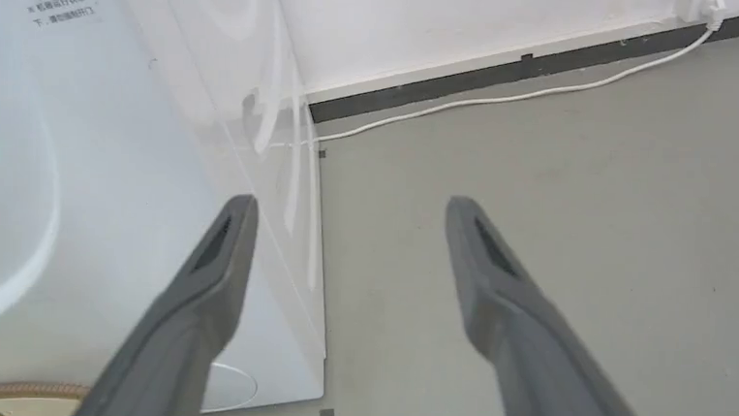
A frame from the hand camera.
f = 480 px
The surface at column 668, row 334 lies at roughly 52.6 cm from the camera.
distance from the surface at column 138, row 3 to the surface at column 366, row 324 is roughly 46.0 cm
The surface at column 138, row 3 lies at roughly 21.3 cm from the camera.
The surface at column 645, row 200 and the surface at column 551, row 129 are 18.4 cm apart.
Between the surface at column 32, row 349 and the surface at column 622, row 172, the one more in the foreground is the surface at column 32, row 349.
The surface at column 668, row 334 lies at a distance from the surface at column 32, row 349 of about 62.2 cm.
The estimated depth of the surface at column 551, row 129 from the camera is 76.9 cm.
